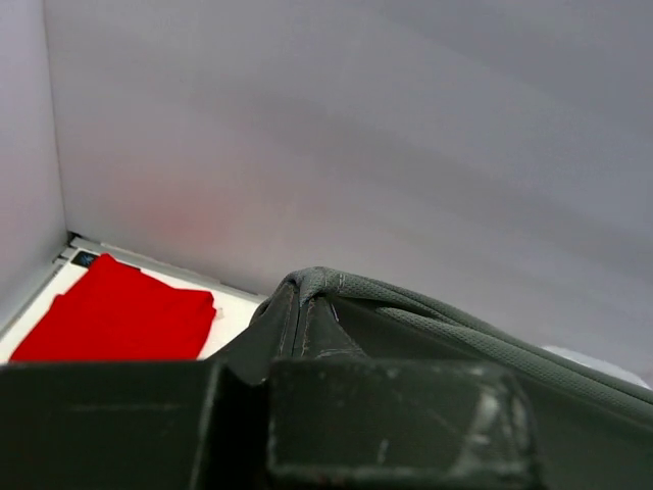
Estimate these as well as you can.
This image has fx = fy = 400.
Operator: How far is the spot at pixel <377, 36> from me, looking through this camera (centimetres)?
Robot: Roughly 46.9 centimetres from the viewpoint.
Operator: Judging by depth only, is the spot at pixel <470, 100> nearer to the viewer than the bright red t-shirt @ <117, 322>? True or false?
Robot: True
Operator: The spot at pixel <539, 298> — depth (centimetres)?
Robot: I'd say 71.8 centimetres.
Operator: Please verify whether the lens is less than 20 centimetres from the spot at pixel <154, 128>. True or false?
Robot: False
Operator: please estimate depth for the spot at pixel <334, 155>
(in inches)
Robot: 22.7 inches from the camera.
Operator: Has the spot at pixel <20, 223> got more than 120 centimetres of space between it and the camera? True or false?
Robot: False
